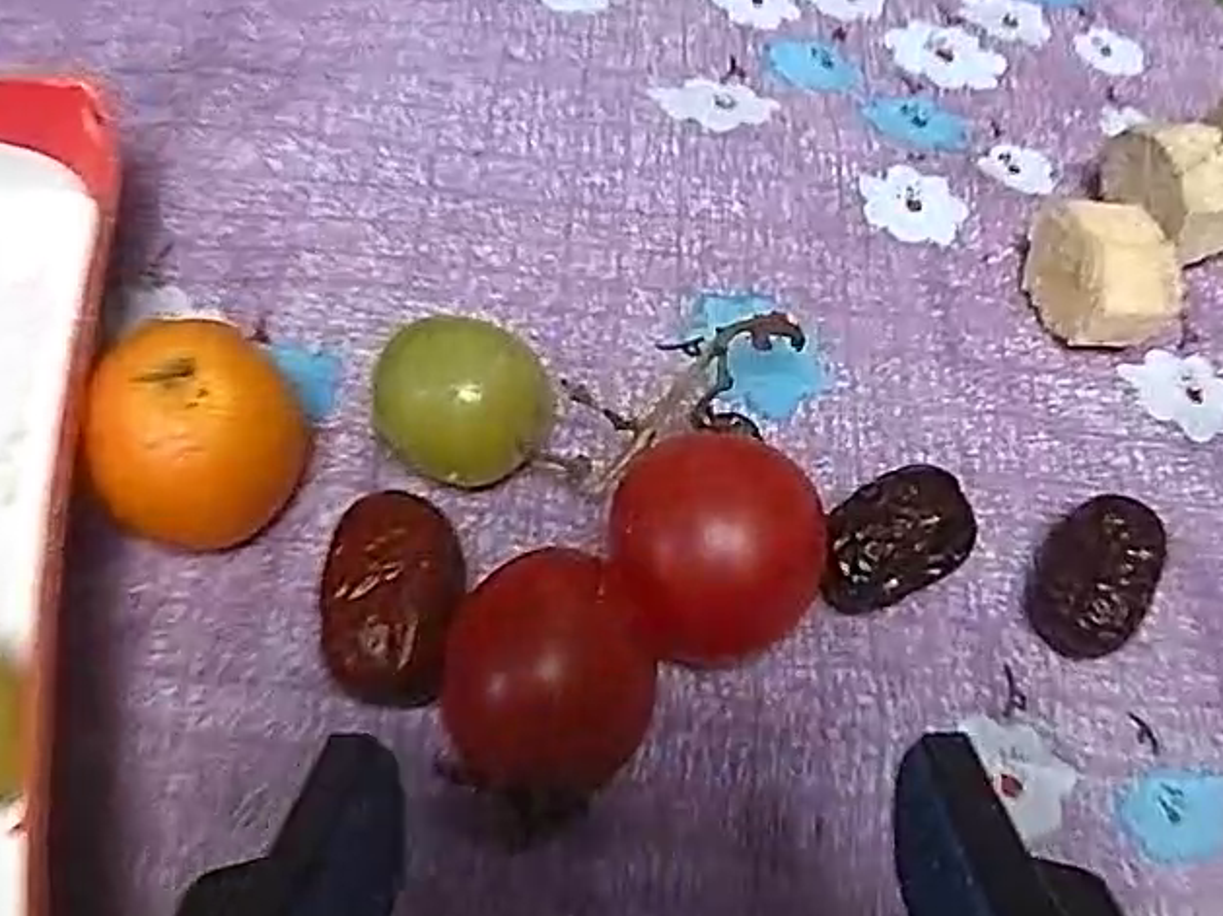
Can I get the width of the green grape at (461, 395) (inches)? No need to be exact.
1
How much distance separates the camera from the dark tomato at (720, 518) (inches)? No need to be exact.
6
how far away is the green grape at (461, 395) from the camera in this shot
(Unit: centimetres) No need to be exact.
18
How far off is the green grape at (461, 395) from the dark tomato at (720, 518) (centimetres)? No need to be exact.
4
